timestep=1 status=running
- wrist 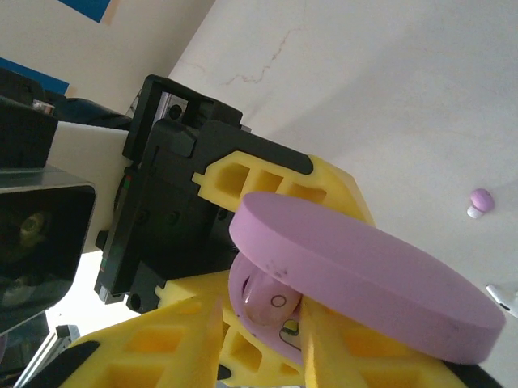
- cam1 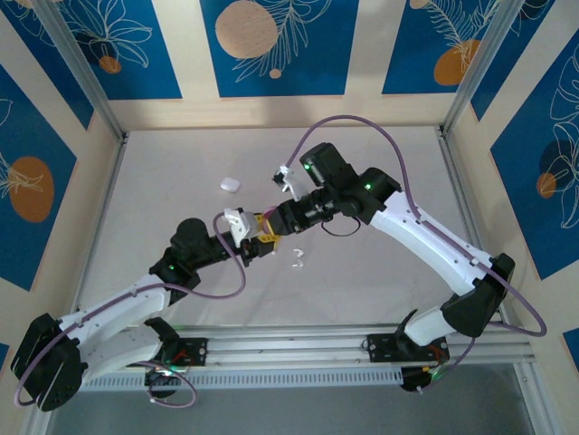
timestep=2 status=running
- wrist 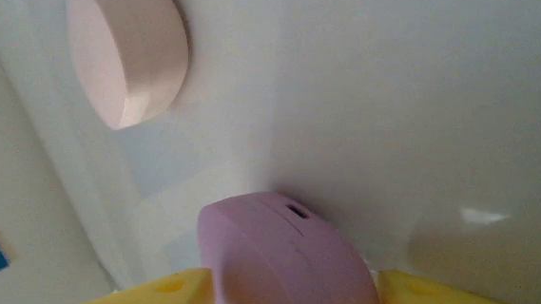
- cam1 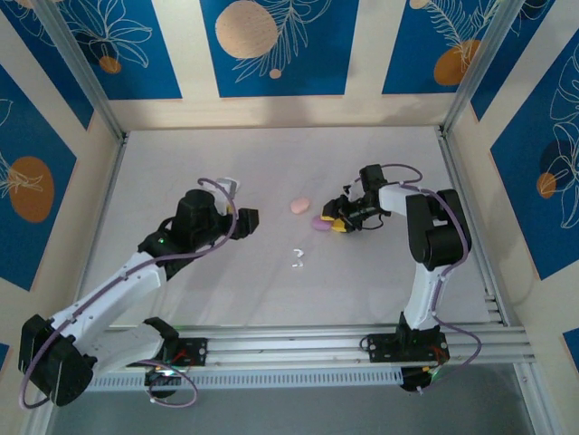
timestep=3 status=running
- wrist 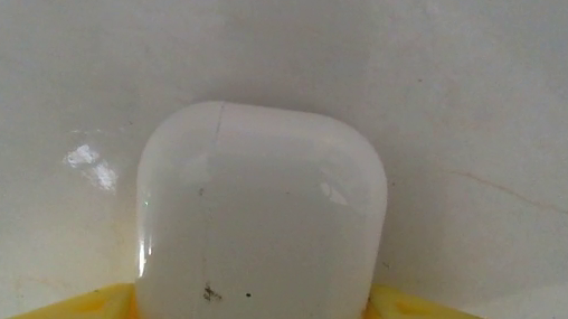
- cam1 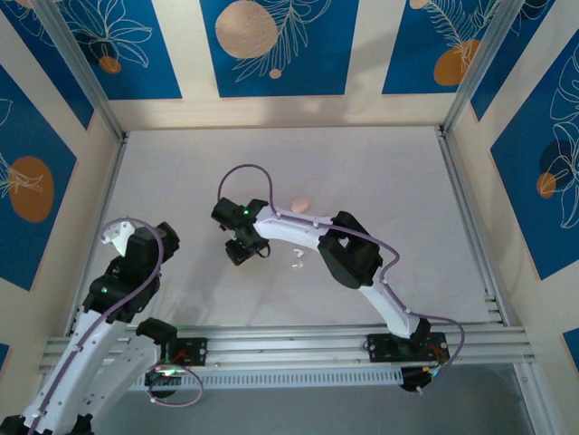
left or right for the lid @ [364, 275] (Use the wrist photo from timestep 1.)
Right
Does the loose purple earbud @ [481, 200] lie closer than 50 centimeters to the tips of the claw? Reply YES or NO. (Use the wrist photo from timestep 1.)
YES
